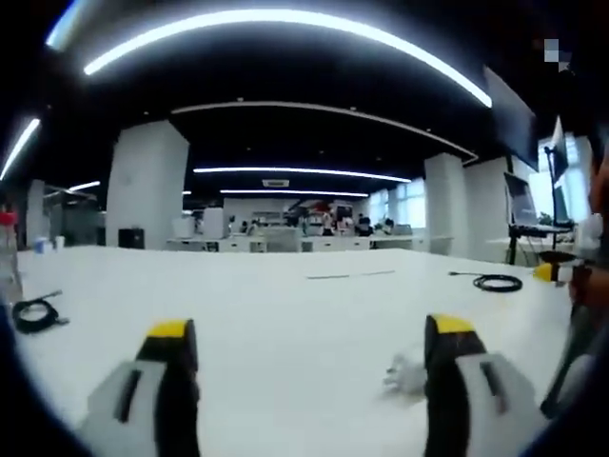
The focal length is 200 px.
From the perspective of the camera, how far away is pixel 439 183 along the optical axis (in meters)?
3.960

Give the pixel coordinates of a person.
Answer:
(601,188)

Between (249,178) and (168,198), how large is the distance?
254.6 cm

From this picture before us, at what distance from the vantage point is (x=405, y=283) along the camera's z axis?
0.473m

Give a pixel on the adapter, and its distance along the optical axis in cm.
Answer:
[407, 377], 11.7 cm

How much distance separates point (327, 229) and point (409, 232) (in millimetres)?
3113

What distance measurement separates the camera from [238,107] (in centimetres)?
262.0

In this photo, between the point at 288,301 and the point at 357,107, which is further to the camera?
the point at 357,107

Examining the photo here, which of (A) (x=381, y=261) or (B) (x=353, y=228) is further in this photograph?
(B) (x=353, y=228)

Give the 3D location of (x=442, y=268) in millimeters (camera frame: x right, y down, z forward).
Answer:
(476, 145, 586)

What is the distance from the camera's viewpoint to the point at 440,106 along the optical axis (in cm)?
225.8

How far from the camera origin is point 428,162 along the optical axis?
424.1cm

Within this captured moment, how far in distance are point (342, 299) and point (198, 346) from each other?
0.285m

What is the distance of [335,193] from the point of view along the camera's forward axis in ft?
18.307

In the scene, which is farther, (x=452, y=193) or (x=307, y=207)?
(x=307, y=207)

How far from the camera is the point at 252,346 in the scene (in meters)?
0.210

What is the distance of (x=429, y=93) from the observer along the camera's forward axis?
2043 mm

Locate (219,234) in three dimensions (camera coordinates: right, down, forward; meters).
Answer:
(-1.134, 0.086, 2.397)

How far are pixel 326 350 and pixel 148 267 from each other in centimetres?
72.6
